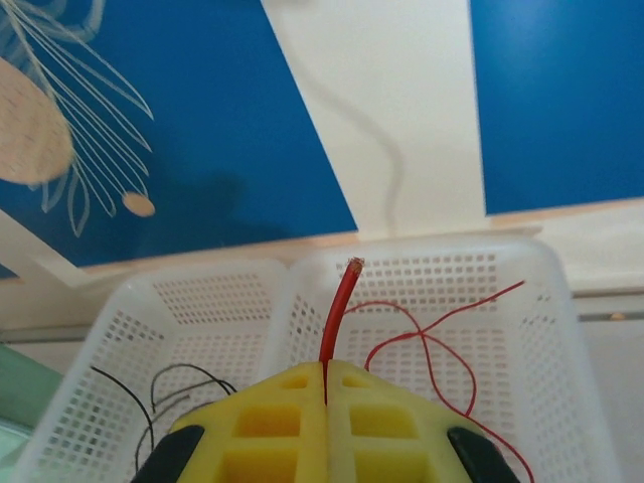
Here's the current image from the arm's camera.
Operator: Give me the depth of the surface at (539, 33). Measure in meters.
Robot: 0.244
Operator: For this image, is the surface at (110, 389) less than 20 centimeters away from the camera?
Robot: no
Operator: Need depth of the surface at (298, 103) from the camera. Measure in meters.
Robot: 0.307
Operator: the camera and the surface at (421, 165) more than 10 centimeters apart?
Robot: yes
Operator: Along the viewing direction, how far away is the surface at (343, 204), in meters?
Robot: 0.386
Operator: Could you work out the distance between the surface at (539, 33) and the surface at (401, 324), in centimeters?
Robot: 31.0
